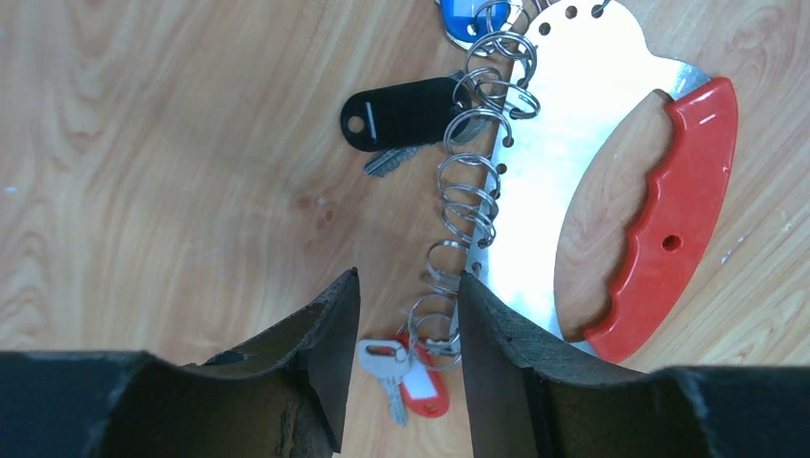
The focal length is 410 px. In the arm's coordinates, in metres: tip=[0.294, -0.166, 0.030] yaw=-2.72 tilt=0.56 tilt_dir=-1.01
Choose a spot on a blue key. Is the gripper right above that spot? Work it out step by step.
Blue key: at (457, 23)
Going straight down, the gripper lands at: (414, 254)
Offset right in the picture: about 0.013 m
Offset up in the picture: about 0.087 m
Picture right, in the arm's axes = (cos(yaw), sin(yaw)) = (cos(-2.72), sin(-2.72)) = (-0.912, -0.409)
Picture up, in the arm's axes = (-sin(yaw), cos(yaw)) = (0.409, -0.912)
Move = offset right * picture right + offset up * picture up = 0.013 * (-0.912, -0.409) + 0.087 * (0.409, -0.912) = (0.024, -0.085) m
Target = tip + move = (0.294, -0.166) + (0.024, -0.085) = (0.318, -0.251) m
Distance to move = sqrt(0.024^2 + (-0.085)^2) = 0.088 m
Lined up (within 0.02 m)? 0.088 >= 0.02, so no
